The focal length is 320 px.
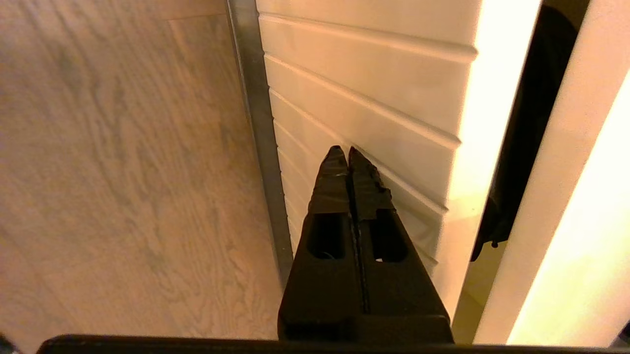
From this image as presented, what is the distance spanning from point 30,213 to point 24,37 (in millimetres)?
218

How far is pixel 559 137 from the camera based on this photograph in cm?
13.7

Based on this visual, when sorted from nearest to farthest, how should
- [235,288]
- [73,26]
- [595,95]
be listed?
[595,95] < [73,26] < [235,288]

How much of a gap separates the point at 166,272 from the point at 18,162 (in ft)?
0.865

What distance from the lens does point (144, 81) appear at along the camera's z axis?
39.7cm

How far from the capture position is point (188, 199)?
502 millimetres

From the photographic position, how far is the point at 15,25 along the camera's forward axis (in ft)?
1.062

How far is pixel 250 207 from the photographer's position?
560 mm

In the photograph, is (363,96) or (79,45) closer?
(363,96)

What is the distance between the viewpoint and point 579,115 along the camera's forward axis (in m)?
0.128

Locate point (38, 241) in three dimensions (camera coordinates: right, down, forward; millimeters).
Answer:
(-376, 86, 428)

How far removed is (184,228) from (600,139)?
0.525m

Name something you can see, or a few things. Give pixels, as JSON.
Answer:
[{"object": "umbrella", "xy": [536, 98]}]

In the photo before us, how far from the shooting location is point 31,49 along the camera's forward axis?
33.7cm

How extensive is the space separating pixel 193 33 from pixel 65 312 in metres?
0.468

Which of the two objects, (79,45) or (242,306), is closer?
(79,45)

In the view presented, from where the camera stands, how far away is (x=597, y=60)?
118 millimetres

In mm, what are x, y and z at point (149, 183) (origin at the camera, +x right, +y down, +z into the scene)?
(-241, 7, 461)
